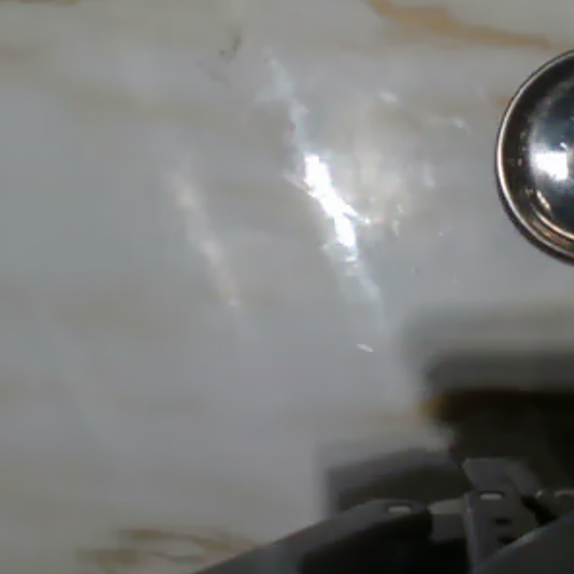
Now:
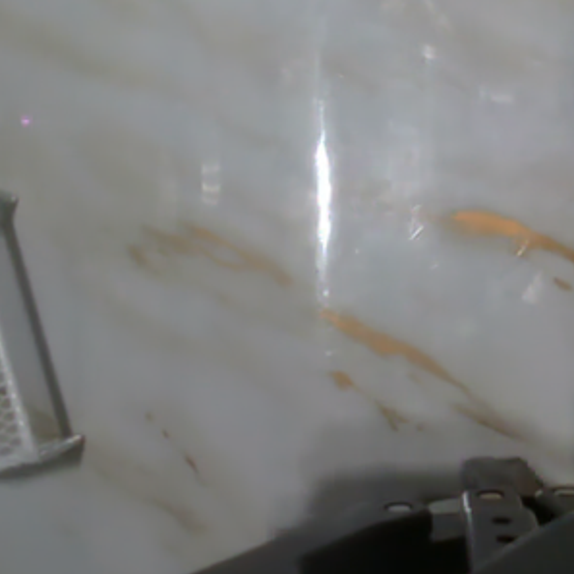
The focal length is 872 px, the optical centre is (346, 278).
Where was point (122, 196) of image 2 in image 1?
[47, 530]
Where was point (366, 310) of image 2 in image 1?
hidden
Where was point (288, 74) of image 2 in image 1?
[176, 322]
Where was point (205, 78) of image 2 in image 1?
[86, 363]
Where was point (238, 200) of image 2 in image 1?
[176, 484]
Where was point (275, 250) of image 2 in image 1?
[238, 524]
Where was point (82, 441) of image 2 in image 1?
out of view
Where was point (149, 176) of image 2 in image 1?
[68, 497]
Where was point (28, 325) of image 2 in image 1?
out of view
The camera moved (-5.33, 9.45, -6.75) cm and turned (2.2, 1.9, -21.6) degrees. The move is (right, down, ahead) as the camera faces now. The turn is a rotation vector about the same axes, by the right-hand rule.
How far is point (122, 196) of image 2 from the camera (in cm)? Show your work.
Same point in image 1: (47, 530)
Lens distortion: small
Without the rotation = (47, 530) rotated by (-2.2, -1.9, 21.6) degrees = (-68, 433)
Disparity in y = 433 - 196 = 237 px
Pixels from centre = 433 - 278 = 155 px
Depth = (focal length × move down - pixels from centre × move ahead) / disparity = (872 × 9.45 - 155 × (-6.75)) / 237 = (8240.4 - (-1046.25)) / 237 = 9286.65 / 237 = 39.2 cm
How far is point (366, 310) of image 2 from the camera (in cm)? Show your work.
Same point in image 1: hidden, so can't triangulate
Estimated depth ≈ 39.3 cm
